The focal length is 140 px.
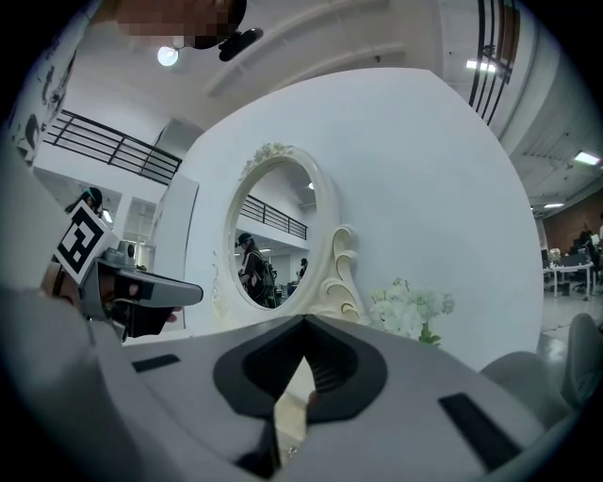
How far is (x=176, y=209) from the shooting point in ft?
3.218

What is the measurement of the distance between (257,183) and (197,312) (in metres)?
0.874

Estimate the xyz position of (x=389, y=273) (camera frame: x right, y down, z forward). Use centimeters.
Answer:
(19.9, 6.9, 29.7)

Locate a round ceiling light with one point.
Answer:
(168,56)

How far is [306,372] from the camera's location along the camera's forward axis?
254 mm

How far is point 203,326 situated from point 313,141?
110.4 cm

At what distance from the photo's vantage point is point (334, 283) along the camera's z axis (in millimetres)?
317

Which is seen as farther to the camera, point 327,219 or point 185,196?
point 185,196

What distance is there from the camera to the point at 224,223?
0.609 metres

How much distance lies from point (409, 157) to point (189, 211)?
154.6cm

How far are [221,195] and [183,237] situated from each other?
0.641 m

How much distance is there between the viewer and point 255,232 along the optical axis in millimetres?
562

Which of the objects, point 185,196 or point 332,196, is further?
point 185,196

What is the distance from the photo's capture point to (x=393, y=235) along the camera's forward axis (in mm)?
309

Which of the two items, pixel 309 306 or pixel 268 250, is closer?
pixel 309 306

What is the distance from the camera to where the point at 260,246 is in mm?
533

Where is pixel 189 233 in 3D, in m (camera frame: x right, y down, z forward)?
(-0.969, -0.081, 1.030)

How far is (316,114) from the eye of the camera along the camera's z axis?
510mm
